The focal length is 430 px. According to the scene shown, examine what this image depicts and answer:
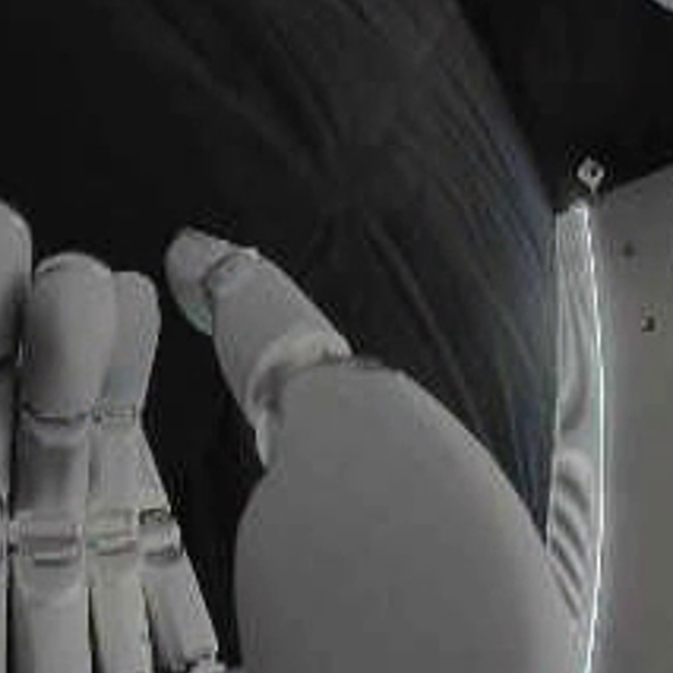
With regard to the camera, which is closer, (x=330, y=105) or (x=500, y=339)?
(x=330, y=105)

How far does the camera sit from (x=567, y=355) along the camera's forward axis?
2.536 metres

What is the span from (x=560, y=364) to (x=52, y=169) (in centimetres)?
270.5

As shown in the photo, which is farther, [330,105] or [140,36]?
[330,105]

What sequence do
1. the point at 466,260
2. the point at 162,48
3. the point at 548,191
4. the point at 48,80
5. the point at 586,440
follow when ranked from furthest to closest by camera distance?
the point at 548,191, the point at 586,440, the point at 466,260, the point at 162,48, the point at 48,80

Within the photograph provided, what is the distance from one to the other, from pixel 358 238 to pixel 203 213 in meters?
0.475

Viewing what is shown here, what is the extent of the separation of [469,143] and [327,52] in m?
0.955

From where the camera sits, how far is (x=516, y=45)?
2.458 meters

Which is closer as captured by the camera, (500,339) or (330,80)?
(330,80)

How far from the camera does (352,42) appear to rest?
131.0 centimetres

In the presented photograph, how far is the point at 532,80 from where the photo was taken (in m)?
2.558

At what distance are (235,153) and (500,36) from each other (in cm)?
235.8

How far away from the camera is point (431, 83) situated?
5.637 feet

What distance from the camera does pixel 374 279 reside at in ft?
3.830

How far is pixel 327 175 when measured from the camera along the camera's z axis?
108.3 cm

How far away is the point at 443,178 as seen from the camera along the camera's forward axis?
162.4 centimetres

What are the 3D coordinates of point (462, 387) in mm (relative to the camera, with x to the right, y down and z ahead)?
(446, 131, 1499)

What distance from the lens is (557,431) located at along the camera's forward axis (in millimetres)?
2381

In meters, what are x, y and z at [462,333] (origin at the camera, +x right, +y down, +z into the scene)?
(0.455, -0.017, 1.547)

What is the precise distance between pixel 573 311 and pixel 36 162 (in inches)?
112.71

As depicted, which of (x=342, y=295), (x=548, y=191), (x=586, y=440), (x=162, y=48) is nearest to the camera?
(x=162, y=48)

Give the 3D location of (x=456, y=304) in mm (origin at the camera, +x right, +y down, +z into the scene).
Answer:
(430, -96, 1541)

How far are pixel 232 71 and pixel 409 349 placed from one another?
0.754 metres
